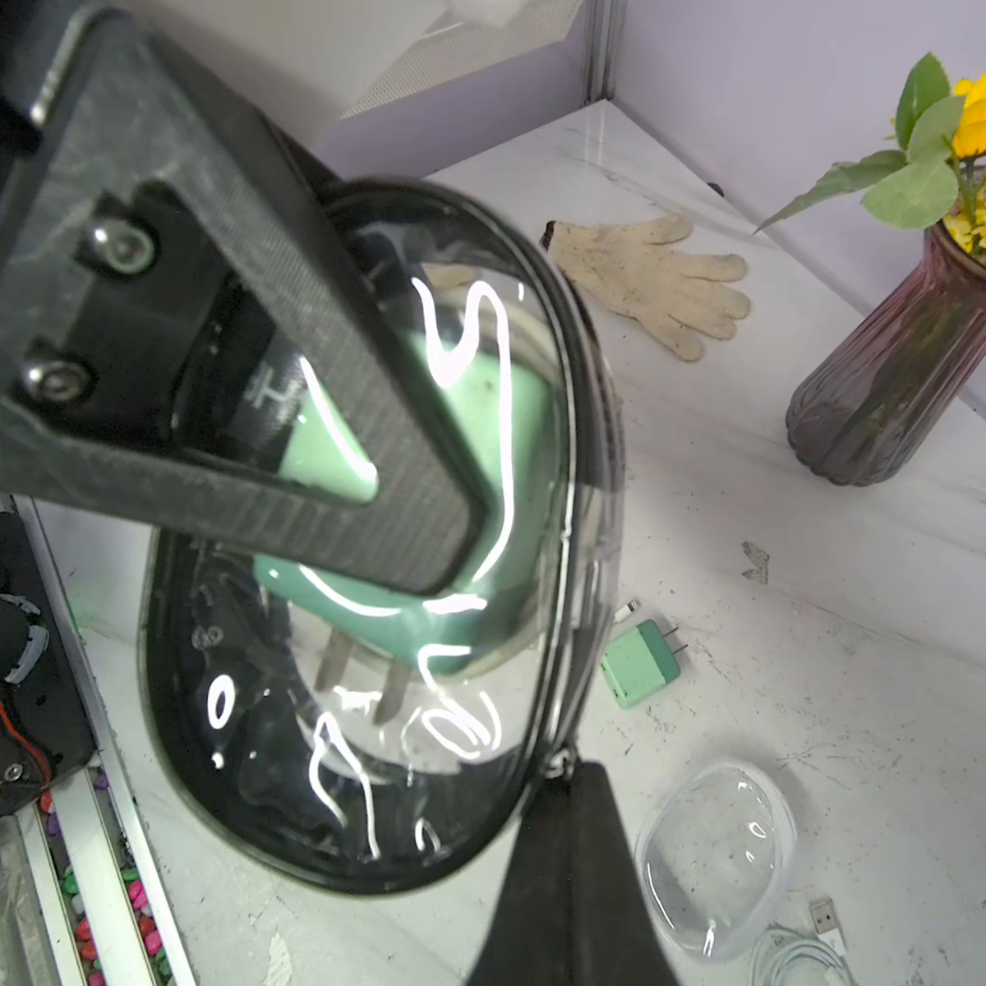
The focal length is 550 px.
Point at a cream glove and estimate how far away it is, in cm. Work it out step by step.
Pixel: (658, 285)
Endpoints: (594, 226), (735, 325)
Size in the image = √((735 − 594)² + (325 − 226)²) = 172 px
True size ≈ 17.9 cm
Distance = focal length × true size / size in the image = 550 × 17.9 / 172 = 57.2 cm
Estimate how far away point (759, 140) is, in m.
0.60
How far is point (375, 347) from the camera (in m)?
0.07
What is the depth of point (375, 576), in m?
0.08
